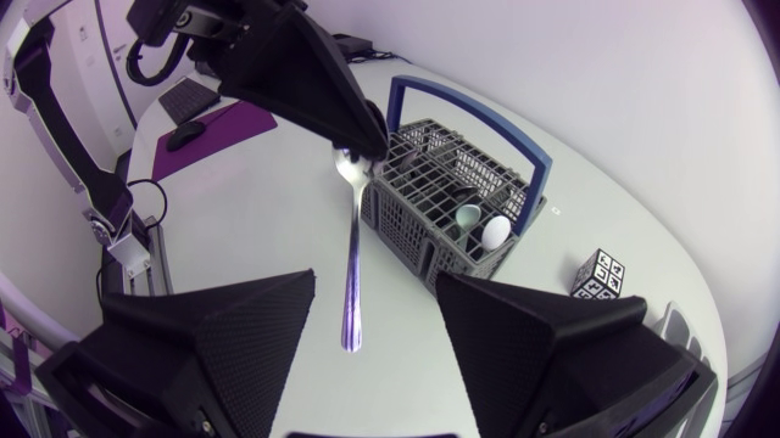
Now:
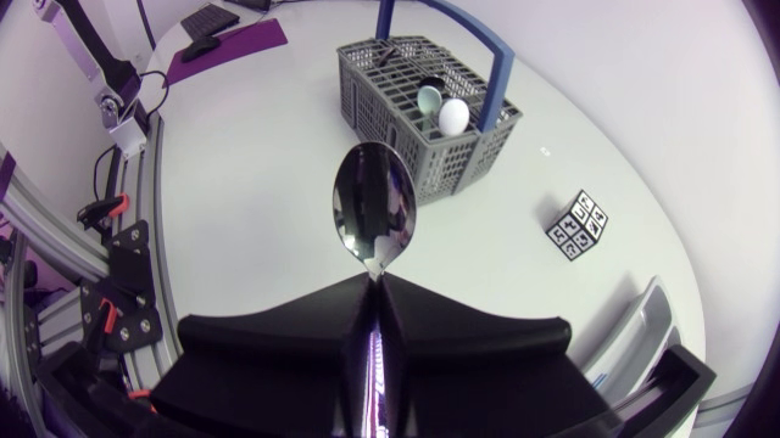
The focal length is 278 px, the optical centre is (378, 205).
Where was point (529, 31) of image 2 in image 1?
[515, 78]
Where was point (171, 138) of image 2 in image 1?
[173, 246]
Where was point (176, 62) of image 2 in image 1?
[161, 150]
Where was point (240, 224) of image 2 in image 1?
hidden
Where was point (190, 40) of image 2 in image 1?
[173, 124]
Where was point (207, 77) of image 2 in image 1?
[199, 171]
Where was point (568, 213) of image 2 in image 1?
[591, 277]
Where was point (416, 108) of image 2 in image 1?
[454, 223]
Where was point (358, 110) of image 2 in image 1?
[381, 215]
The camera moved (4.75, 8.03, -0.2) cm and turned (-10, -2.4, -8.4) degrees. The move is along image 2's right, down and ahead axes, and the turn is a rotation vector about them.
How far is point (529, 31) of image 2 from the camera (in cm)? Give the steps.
In image 1: (515, 78)
Lens distortion: too large to triangulate
Estimated depth: about 55.6 cm
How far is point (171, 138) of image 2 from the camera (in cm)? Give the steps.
In image 1: (173, 246)
Lens distortion: too large to triangulate
Estimated depth: about 39.7 cm
